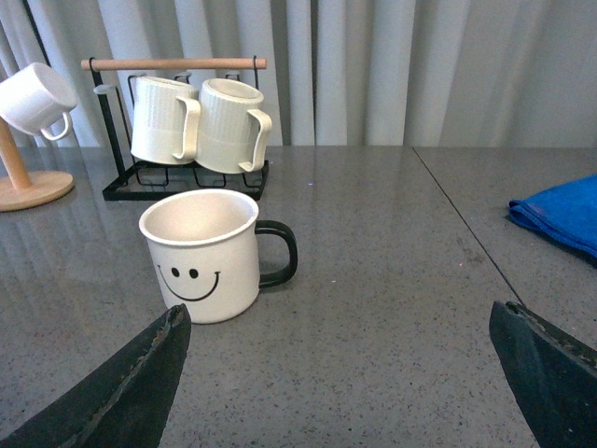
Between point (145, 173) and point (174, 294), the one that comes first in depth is point (174, 294).
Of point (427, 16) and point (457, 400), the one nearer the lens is point (457, 400).
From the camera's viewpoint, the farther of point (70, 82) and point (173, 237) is point (70, 82).
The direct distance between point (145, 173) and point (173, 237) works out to 32.3 centimeters.
